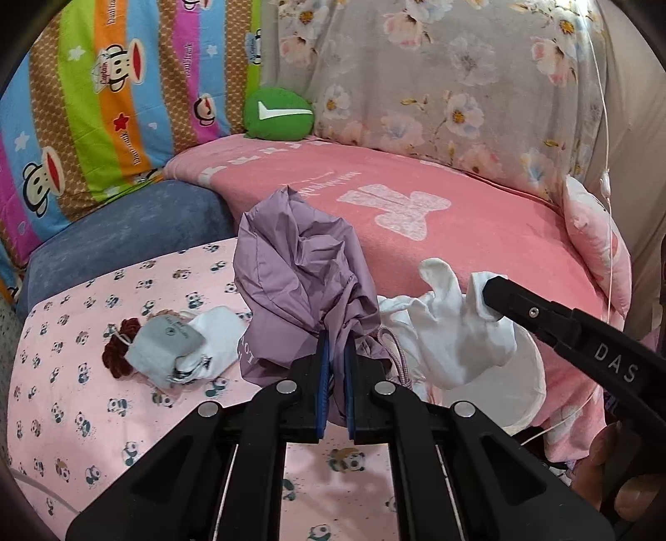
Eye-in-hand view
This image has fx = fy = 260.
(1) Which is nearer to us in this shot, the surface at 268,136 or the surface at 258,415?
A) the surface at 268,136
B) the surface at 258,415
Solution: B) the surface at 258,415
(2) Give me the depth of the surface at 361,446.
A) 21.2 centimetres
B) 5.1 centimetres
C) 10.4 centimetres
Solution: A) 21.2 centimetres
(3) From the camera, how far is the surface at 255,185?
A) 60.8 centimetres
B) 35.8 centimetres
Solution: A) 60.8 centimetres
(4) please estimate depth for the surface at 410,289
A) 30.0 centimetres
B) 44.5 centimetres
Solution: B) 44.5 centimetres
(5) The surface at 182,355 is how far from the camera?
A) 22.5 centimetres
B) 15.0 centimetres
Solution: A) 22.5 centimetres
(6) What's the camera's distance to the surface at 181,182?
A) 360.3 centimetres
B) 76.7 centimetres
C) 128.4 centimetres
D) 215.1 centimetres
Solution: B) 76.7 centimetres
